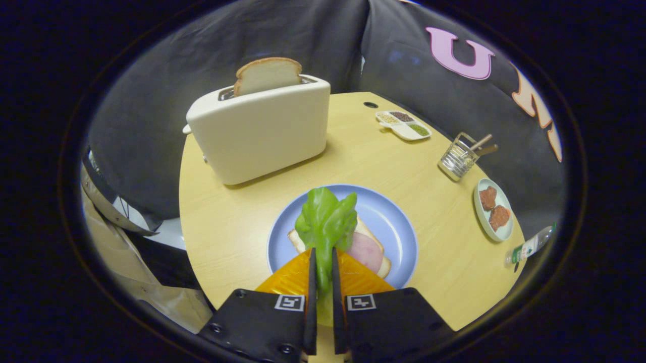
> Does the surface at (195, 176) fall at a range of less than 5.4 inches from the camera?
no
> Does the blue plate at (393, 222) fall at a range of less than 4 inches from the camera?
no
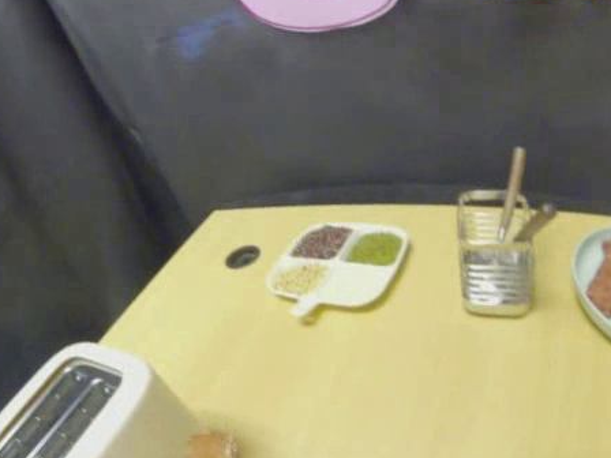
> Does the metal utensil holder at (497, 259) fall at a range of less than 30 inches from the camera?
yes
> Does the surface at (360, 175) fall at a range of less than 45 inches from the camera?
yes
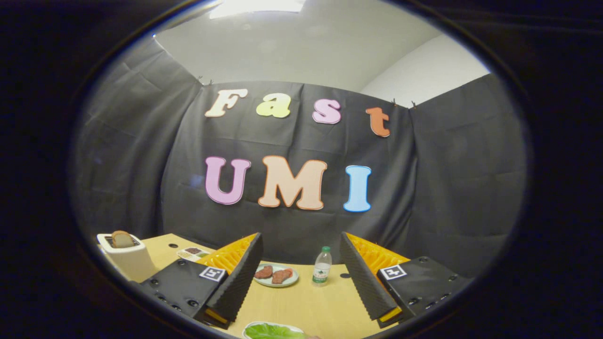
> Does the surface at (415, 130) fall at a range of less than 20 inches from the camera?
no
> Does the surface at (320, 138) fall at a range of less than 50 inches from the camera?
yes
